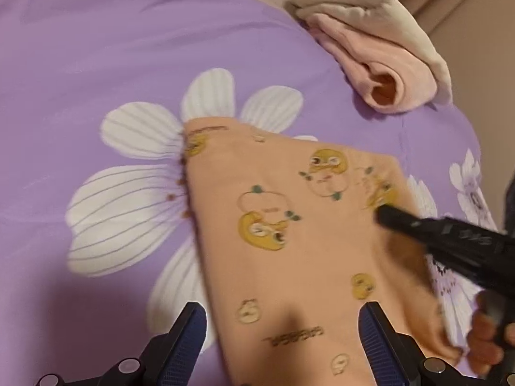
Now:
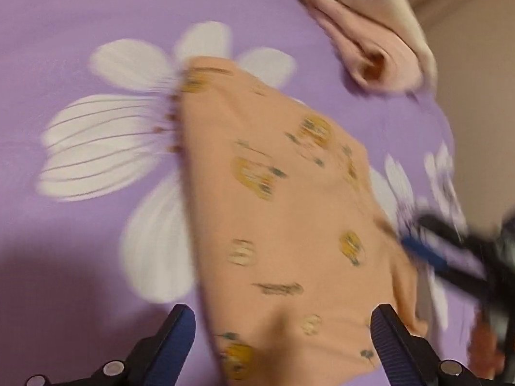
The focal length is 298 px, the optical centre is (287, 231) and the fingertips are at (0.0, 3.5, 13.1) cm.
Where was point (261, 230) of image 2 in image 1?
[271, 285]
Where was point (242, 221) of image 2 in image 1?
[249, 280]
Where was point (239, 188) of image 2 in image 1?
[245, 247]
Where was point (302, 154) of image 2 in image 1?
[315, 191]
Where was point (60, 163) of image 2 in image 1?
[86, 242]
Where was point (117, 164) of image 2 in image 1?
[137, 236]
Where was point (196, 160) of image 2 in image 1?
[203, 226]
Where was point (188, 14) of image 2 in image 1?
[191, 65]
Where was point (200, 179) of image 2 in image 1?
[208, 245]
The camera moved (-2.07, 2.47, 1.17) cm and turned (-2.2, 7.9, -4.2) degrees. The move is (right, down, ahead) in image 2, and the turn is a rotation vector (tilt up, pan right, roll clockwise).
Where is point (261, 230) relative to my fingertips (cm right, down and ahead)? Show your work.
Match in image 1: (271, 285)
Lens distortion: small
Corrected for the turn = (271, 285) rotated by (2.2, -7.9, 4.2) degrees = (226, 271)
Shift in y = 271 - 230 = 41 px
Pixels from centre = 271 - 231 = 40 px
Depth = (focal length · move down - pixels from centre · move ahead) / shift = (298 · 2.47 - 40 · 1.17) / 41 = (736.06 - 46.8) / 41 = 689.26 / 41 = 16.8 cm
Right of the camera = (x - centre x) · depth / focal length = (261 - 287) · 16.8 / 298 = -1.5 cm
Down from the camera = (y - centre y) · depth / focal length = (230 - 231) · 16.8 / 298 = -0.1 cm
Offset = (right, down, depth) - fingertips = (-1.5, -0.1, 16.8) - (0.0, 3.5, 13.1) = (-1.5, -3.6, 3.7) cm
Between the fingers? no
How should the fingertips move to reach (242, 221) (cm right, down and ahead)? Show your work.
Match in image 1: (249, 280)
Lens distortion: small
Corrected for the turn = (249, 280) rotated by (2.2, -7.9, 4.2) degrees = (203, 265)
Shift in y = 265 - 221 = 44 px
Pixels from centre = 265 - 231 = 34 px
Depth = (focal length · move down - pixels from centre · move ahead) / shift = (298 · 2.47 - 34 · 1.17) / 44 = (736.06 - 39.78) / 44 = 696.28 / 44 = 15.8 cm
Right of the camera = (x - centre x) · depth / focal length = (242 - 287) · 15.8 / 298 = -2.4 cm
Down from the camera = (y - centre y) · depth / focal length = (221 - 231) · 15.8 / 298 = -0.5 cm
Offset = (right, down, depth) - fingertips = (-2.4, -0.5, 15.8) - (0.0, 3.5, 13.1) = (-2.4, -4.0, 2.7) cm
Between the fingers? no
